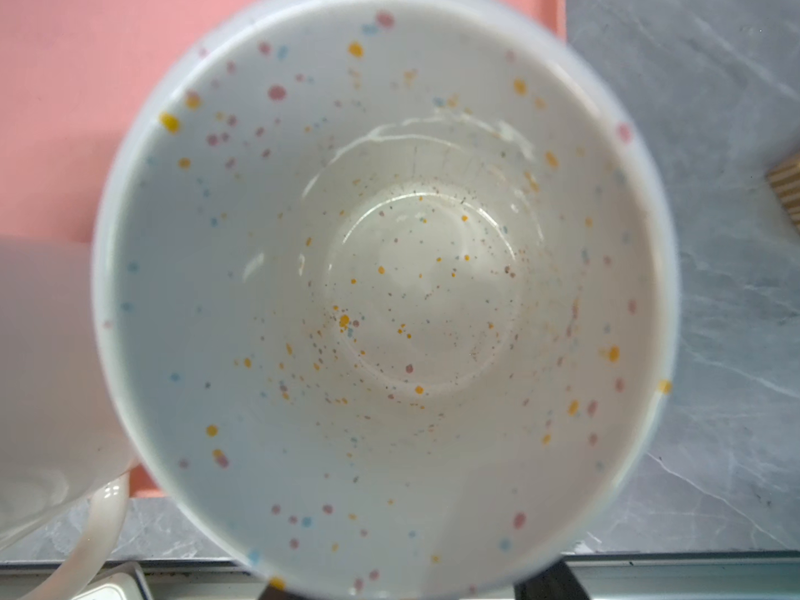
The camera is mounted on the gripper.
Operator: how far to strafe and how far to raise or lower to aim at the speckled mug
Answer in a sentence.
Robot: Move 14 millimetres left and 37 millimetres up.
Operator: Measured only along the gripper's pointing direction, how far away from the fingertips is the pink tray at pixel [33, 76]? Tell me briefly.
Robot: 118 millimetres along the approach axis.
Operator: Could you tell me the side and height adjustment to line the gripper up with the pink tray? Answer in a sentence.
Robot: Translate 160 millimetres left and 102 millimetres up.
